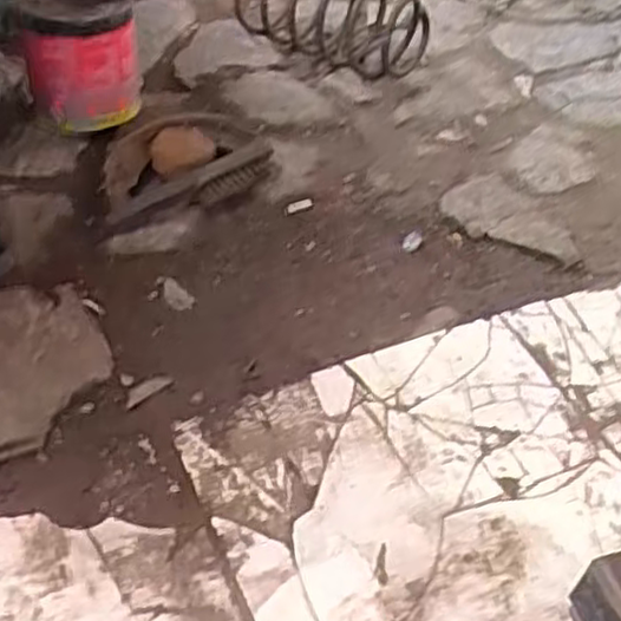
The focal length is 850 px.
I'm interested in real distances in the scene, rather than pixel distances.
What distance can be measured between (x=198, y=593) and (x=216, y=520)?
2.84 inches

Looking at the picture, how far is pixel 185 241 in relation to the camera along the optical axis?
3.389 feet

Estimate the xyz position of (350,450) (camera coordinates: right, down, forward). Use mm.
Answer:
(38, 137, 832)

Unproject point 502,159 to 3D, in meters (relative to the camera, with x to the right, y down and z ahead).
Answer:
(0.254, -0.199, 1.141)

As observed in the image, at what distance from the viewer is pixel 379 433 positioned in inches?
33.32

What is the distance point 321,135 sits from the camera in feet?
3.882

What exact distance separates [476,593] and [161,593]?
0.270 meters

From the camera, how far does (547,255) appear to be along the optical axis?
40.21 inches

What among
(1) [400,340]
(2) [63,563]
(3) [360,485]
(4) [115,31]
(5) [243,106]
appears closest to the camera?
(2) [63,563]

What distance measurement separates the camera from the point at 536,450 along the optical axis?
848 millimetres

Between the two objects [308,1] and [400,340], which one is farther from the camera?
[308,1]

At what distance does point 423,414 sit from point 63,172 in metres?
0.592

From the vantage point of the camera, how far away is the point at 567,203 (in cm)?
107.4

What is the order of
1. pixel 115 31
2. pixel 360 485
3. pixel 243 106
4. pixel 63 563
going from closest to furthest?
pixel 63 563
pixel 360 485
pixel 115 31
pixel 243 106

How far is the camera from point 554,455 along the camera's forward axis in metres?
0.845

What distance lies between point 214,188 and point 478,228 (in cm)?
32.7

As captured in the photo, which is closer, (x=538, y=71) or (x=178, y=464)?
(x=178, y=464)

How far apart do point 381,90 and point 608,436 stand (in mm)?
637

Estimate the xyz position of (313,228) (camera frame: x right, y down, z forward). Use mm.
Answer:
(3, -103, 1068)

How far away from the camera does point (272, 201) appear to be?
1.076m

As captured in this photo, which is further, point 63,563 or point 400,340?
point 400,340

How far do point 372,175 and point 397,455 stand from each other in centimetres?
43.2

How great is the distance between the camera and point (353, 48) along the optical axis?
130.6 cm
